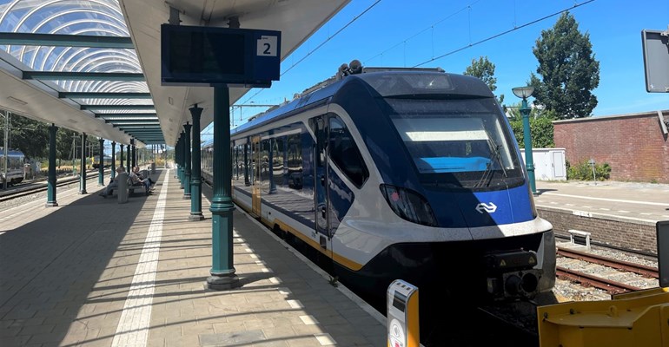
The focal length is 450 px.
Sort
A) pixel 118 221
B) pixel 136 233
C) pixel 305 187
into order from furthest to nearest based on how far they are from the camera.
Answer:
pixel 118 221 > pixel 136 233 > pixel 305 187

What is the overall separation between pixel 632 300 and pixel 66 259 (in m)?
8.08

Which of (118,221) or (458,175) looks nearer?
(458,175)

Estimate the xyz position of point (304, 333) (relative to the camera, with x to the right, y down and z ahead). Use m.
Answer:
(-0.28, 1.50, 4.19)

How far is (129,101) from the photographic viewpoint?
16.9 m

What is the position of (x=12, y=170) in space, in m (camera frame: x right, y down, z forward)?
(-25.55, -0.24, 35.53)

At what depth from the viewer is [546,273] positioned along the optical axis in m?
4.69

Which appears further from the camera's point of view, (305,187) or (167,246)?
(167,246)

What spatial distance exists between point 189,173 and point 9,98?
279 inches

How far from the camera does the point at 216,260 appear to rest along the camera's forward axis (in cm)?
575

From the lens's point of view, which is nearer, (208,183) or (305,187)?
(305,187)

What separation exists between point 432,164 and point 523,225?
3.73ft

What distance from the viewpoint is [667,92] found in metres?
4.01

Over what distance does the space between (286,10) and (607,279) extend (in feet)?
21.1

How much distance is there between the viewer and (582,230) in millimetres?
11016

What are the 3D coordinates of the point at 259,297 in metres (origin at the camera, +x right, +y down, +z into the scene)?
(-0.89, 1.48, 5.32)

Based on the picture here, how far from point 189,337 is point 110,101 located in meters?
15.7

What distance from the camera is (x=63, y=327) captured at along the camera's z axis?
176 inches

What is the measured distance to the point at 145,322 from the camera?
14.9 feet

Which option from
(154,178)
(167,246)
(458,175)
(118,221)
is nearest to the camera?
(458,175)

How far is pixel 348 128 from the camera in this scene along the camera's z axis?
210 inches

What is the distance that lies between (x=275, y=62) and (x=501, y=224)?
10.8 ft

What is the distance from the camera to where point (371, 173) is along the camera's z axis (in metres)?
4.93
